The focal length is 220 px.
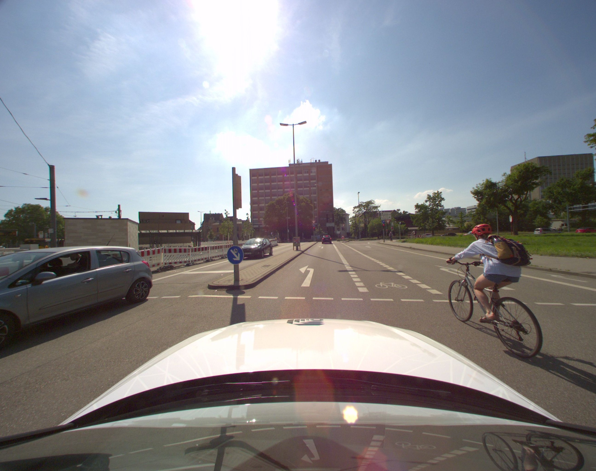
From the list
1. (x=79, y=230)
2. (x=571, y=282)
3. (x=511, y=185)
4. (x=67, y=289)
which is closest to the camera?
(x=67, y=289)

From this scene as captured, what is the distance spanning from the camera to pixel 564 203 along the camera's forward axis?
67.2m

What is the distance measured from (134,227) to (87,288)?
1364 centimetres

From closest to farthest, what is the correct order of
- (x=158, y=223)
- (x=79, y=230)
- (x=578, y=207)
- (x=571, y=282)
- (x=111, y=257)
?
(x=111, y=257), (x=571, y=282), (x=79, y=230), (x=158, y=223), (x=578, y=207)

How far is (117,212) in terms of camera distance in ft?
107

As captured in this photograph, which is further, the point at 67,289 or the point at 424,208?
the point at 424,208

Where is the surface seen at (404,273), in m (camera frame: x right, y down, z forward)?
(4.00, 1.50, 8.74)

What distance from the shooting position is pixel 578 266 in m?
8.82

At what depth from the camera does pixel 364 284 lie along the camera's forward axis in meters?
6.73

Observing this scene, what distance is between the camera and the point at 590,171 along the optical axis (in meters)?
65.5

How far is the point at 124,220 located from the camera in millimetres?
13380

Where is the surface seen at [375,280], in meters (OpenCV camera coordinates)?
(2.45, 1.51, 7.47)

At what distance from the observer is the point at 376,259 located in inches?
542

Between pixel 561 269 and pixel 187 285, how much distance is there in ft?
44.9

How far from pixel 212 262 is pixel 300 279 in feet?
31.2

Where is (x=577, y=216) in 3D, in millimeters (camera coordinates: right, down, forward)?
(81805, -5238, 66168)

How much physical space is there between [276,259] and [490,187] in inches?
1585

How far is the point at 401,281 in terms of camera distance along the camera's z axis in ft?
23.6

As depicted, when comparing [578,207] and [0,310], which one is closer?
[0,310]

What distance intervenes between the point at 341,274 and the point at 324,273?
77cm

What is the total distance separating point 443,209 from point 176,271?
82.1 meters

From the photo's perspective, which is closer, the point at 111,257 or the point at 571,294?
the point at 111,257

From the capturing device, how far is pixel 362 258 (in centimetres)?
1457
